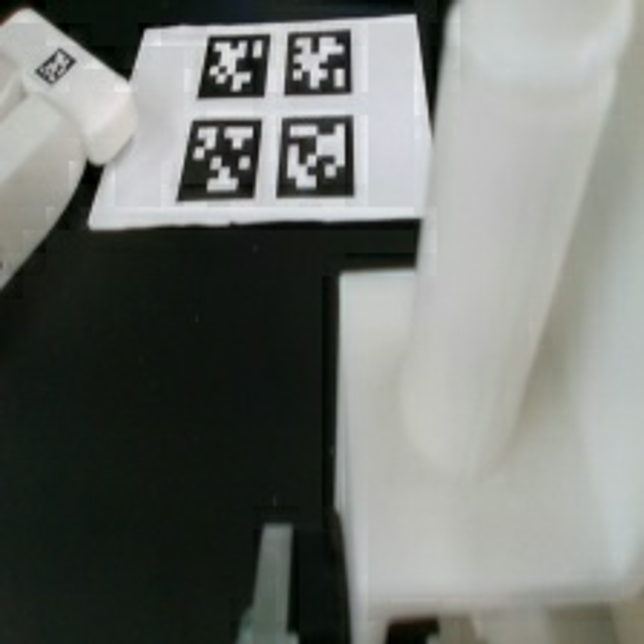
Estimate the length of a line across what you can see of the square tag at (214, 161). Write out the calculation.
True size ≈ 4.6 cm
Edges: (185, 161), (257, 161)
Apparent size = 257 - 185 = 72 px
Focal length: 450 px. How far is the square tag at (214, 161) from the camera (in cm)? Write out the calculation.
Depth = focal length * true size / apparent size = 450 * 4.6 / 72 = 28.8 cm
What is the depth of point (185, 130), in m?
0.300
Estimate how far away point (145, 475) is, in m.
0.205
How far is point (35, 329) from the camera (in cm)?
24.0
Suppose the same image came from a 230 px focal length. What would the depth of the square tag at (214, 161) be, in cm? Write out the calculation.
Depth = focal length * true size / apparent size = 230 * 4.6 / 72 = 14.7 cm
